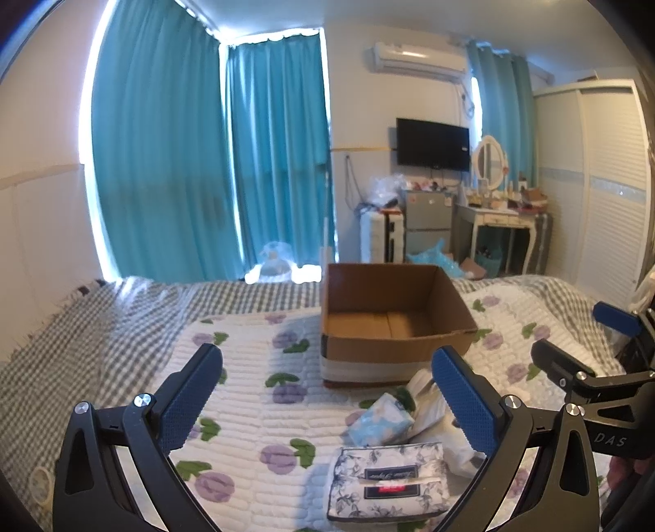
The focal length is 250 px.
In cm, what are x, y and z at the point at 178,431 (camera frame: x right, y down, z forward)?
(-5.0, 5.3, 6.3)

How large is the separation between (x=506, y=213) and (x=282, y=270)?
187.8cm

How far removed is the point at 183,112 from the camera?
3.963ft

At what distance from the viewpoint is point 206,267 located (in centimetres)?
168.2

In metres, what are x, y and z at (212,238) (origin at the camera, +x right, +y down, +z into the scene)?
(-0.855, -0.280, 1.771)

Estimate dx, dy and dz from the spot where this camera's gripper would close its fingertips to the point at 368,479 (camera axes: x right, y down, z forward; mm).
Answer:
(41, 155, 46)

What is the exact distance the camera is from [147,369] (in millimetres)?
330

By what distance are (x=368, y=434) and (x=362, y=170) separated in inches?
83.35

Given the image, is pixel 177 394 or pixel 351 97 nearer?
pixel 177 394

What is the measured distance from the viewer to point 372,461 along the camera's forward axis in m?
0.197

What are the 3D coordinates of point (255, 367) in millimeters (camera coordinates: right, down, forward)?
(-116, 152, 390)

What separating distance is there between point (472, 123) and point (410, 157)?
2.660 feet

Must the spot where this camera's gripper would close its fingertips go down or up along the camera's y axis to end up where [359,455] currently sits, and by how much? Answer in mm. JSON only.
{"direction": "down", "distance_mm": 147}

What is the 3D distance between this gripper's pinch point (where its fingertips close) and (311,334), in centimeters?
33.4

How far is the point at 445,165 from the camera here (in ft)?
6.320

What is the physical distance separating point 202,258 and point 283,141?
1.235 m

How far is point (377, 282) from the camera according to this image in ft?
1.525

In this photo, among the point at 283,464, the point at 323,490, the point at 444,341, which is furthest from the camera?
the point at 444,341

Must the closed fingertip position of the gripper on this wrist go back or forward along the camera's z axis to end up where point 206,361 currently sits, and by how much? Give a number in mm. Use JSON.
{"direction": "back", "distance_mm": 39}

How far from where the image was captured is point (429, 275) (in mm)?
456

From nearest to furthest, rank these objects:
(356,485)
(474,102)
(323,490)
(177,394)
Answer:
(177,394)
(356,485)
(323,490)
(474,102)

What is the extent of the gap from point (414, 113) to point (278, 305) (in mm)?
2136

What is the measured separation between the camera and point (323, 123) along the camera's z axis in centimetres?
197.9

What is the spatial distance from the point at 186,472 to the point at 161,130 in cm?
155.5

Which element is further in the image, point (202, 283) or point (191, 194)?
point (191, 194)

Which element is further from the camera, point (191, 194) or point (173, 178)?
point (191, 194)

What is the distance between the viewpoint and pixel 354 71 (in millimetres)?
1679
